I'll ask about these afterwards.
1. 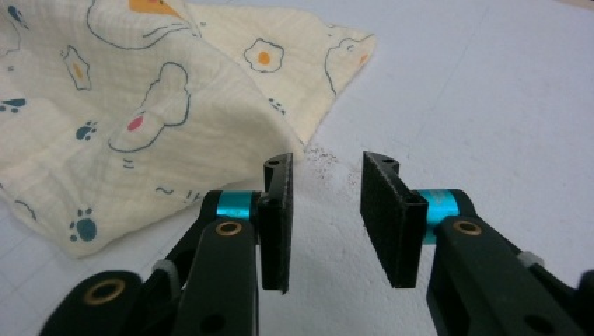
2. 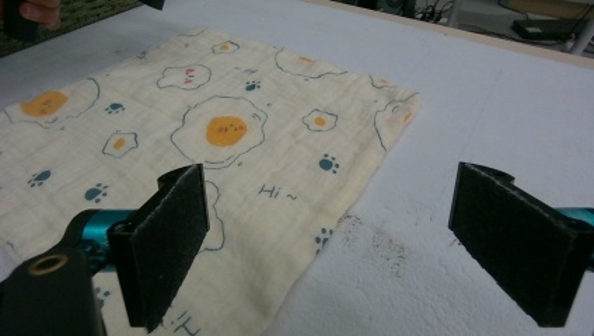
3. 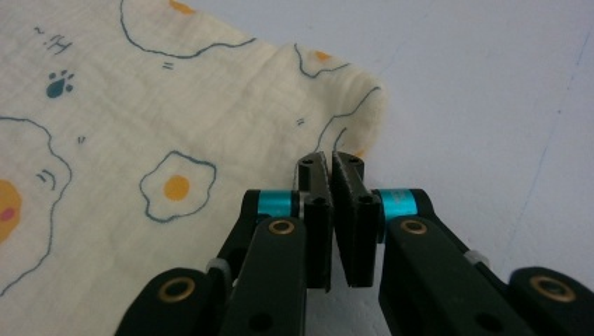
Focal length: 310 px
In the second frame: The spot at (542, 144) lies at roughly 222 mm from the camera.
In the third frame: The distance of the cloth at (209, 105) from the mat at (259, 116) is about 23 mm.
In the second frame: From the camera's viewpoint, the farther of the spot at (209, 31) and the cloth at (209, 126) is the spot at (209, 31).
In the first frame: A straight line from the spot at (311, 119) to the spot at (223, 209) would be 122 mm long.
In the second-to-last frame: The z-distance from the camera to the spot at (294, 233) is 178 mm.
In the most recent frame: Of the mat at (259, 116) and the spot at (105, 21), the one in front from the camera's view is the mat at (259, 116).
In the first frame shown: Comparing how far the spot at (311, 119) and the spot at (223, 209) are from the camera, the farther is the spot at (311, 119).
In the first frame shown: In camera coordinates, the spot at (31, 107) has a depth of 181 mm.
